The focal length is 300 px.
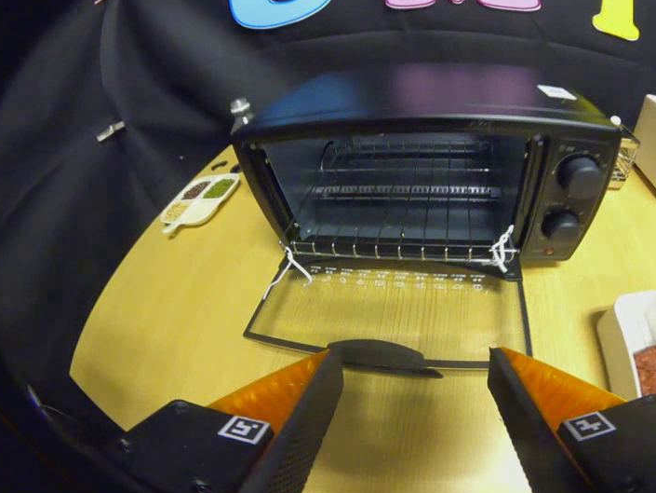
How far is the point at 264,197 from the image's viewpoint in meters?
0.30

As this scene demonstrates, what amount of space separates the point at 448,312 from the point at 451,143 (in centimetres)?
29.8

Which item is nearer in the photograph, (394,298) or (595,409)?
(595,409)

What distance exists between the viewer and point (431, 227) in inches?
12.96

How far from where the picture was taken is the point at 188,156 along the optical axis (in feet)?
2.76

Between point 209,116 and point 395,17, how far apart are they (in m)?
0.58

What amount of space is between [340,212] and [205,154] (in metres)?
0.66

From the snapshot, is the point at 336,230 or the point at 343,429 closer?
the point at 343,429

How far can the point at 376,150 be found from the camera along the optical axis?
46.1 cm

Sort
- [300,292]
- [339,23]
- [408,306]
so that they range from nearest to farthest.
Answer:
[408,306] → [300,292] → [339,23]

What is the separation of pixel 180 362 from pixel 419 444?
0.31 metres

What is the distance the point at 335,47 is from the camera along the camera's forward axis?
1.914 ft

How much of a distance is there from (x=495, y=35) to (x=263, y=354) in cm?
79.6

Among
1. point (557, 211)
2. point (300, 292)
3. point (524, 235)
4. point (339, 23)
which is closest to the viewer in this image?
point (557, 211)

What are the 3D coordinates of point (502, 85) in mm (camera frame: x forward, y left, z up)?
(219, -157, 182)

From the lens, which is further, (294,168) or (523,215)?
(294,168)

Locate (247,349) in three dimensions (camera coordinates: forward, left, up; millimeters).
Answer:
(322, 97, -131)

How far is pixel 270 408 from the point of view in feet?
0.32

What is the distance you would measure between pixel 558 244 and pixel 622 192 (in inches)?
10.38

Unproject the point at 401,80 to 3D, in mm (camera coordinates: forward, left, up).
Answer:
(269, -65, 199)

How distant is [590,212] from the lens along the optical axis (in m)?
0.19

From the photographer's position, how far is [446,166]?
38.9 centimetres

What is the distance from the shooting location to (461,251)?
27.3cm
